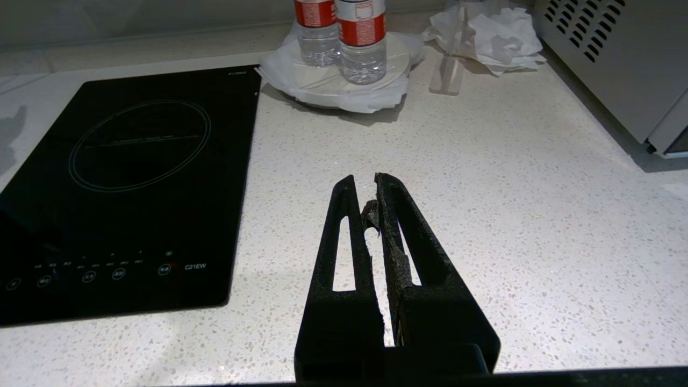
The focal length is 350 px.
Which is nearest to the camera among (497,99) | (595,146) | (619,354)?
(619,354)

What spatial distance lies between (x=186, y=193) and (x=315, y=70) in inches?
10.04

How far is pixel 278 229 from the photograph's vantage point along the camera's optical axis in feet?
1.198

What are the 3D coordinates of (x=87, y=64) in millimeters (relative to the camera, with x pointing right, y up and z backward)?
(-462, 233, -611)

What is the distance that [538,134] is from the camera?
0.436 metres

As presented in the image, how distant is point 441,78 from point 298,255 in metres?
0.354

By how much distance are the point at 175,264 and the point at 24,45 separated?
1.890 ft

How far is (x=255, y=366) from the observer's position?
0.280m

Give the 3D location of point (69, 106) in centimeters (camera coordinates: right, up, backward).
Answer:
(-43.7, 13.9, -54.0)

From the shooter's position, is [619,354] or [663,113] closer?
[619,354]

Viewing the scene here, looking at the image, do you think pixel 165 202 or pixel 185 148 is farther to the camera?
pixel 185 148

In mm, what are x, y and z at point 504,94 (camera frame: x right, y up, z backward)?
(228, 143, -492)

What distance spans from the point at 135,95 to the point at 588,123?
0.663 metres

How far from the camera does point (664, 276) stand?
0.308 meters

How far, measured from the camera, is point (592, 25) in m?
0.437

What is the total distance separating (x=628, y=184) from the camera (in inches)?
14.85

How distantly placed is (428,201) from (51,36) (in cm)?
69.9

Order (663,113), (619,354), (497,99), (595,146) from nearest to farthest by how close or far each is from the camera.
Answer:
(619,354) → (663,113) → (595,146) → (497,99)

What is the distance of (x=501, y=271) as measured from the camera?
1.048 feet

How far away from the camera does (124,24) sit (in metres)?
0.591

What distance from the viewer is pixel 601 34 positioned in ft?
1.403

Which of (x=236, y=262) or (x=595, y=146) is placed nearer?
(x=236, y=262)

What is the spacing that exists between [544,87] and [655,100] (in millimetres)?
150
